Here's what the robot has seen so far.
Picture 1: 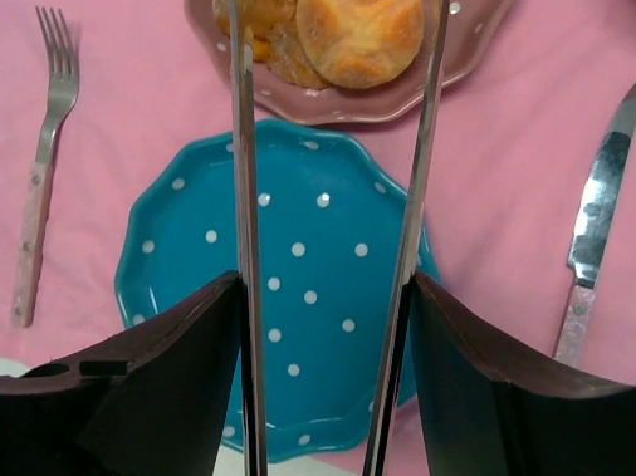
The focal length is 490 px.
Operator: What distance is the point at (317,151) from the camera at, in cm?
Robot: 28.4 centimetres.
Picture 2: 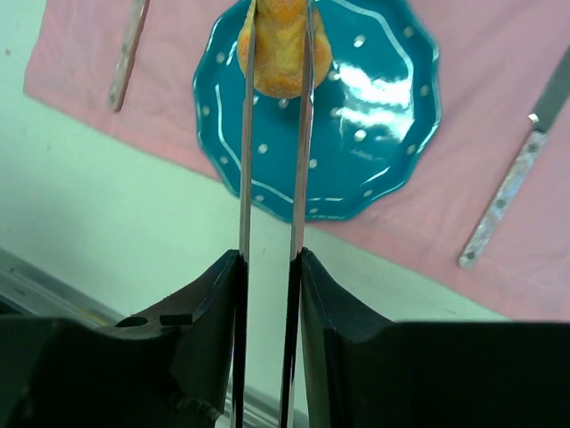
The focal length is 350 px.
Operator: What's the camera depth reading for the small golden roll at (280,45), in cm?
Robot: 19.0 centimetres.
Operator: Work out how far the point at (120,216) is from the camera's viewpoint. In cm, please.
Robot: 35.4 centimetres.
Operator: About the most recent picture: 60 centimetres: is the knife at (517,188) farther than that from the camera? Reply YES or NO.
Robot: NO.
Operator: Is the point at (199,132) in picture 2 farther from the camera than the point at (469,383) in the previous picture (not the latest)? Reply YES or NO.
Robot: YES.
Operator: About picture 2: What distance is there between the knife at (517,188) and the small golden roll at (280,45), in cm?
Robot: 20.8 centimetres.
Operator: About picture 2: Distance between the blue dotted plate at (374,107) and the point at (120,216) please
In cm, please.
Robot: 26.6 centimetres.
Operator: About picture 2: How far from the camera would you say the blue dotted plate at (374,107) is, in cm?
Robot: 27.7 centimetres.
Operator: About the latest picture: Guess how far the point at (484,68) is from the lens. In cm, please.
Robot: 26.1 centimetres.
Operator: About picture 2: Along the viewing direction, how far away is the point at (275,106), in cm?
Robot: 29.4 centimetres.
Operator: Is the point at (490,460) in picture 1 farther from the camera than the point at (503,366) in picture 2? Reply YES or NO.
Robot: YES.
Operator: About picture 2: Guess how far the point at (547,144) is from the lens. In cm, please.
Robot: 25.9 centimetres.
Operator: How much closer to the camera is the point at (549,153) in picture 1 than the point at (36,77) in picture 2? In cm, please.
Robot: 8.5 centimetres.
